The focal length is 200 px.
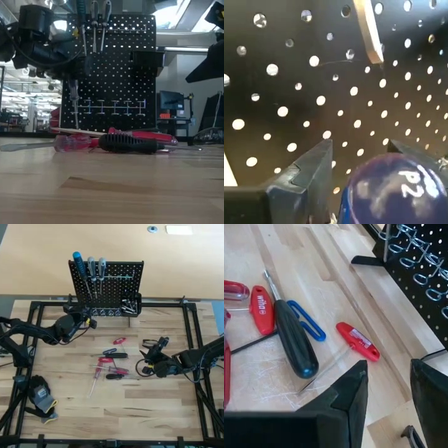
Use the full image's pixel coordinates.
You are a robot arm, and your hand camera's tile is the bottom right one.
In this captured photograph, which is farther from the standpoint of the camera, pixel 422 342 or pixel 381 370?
pixel 422 342

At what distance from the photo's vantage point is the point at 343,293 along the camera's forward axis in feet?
1.185

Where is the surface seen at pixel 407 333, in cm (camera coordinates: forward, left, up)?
(34.8, -12.9, 0.5)

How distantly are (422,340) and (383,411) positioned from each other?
0.547ft

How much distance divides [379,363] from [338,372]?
2.57 inches

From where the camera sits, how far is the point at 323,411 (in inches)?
2.32

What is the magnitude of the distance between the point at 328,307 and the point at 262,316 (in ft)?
0.341

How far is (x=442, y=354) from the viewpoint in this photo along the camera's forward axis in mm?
340

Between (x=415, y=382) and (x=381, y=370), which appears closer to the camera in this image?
(x=415, y=382)

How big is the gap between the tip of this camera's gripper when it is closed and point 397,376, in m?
0.191

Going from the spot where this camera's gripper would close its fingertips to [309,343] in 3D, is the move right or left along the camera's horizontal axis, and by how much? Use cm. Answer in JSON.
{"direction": "left", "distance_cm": 5.7}

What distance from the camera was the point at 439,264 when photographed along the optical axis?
1.008 feet

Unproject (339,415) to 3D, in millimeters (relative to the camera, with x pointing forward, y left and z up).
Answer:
(53, -1, -21)

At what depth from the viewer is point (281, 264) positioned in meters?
0.357

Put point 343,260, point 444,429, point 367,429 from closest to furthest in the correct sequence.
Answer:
point 444,429, point 367,429, point 343,260

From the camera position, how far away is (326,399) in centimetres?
6.6

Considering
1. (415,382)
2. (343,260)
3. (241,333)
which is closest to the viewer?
(415,382)

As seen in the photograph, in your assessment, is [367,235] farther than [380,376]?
Yes

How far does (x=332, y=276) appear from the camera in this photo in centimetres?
38.2

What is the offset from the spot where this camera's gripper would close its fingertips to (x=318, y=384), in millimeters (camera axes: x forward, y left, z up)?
(136, 47, -38)

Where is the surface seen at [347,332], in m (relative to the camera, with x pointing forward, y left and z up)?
(0.289, -0.017, 0.005)

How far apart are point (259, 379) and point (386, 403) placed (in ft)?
0.493

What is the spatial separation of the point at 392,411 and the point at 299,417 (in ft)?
0.775

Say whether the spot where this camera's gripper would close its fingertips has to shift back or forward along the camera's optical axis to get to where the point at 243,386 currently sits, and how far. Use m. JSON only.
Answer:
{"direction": "forward", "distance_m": 0.113}

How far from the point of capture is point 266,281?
0.323 metres

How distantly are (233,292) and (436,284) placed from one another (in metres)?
0.298

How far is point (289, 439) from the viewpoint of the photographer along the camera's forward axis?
39 mm
